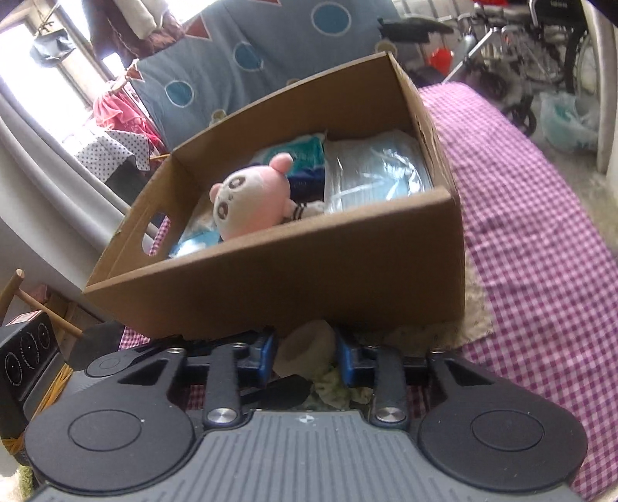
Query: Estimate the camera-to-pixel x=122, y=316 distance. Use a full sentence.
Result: Pixel x=122, y=316 has a depth from the camera of 26.4cm.
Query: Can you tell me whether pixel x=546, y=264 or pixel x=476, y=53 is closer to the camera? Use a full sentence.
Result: Between pixel x=476, y=53 and pixel x=546, y=264, the nearer to the camera turns out to be pixel x=546, y=264.
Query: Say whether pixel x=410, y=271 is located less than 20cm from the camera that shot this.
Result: yep
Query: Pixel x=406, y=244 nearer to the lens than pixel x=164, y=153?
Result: yep
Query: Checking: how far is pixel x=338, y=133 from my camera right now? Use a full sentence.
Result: Relative to the camera, pixel x=338, y=133 sits at a depth of 34.5cm.
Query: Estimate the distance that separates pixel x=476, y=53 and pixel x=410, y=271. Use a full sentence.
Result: The distance of pixel x=476, y=53 from pixel x=410, y=271 is about 95.2cm.
